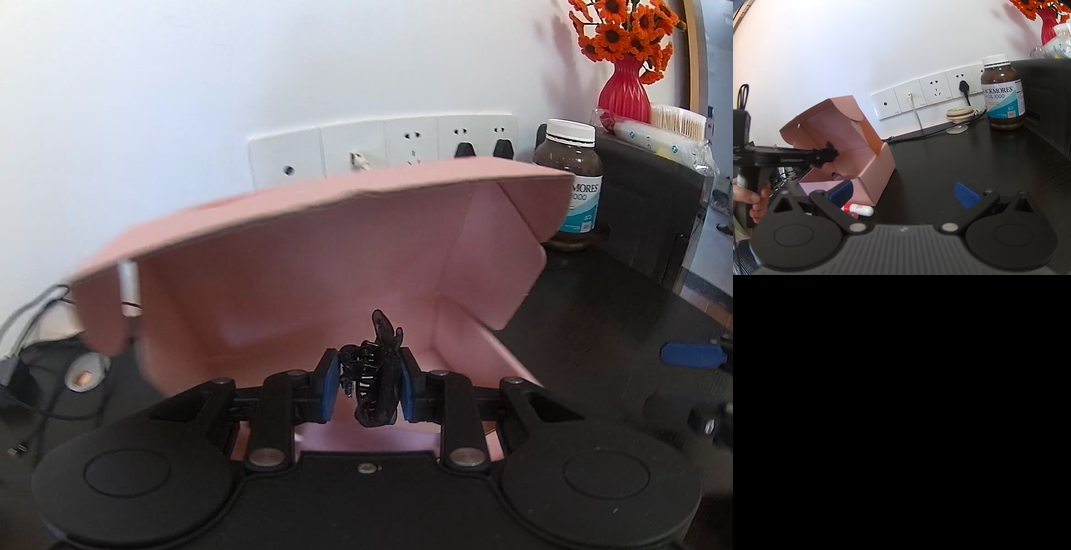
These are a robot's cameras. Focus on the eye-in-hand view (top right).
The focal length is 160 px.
Report the depth value at the wall sockets located at (923, 95). Answer: About 0.468 meters.
Report the depth value at the pink cardboard box located at (868, 167). Answer: About 0.227 meters.
Report the depth value at the spot at pixel (789, 46). Answer: About 0.461 meters.
Report the depth value at the small beige stand located at (958, 118). Answer: About 0.413 meters.
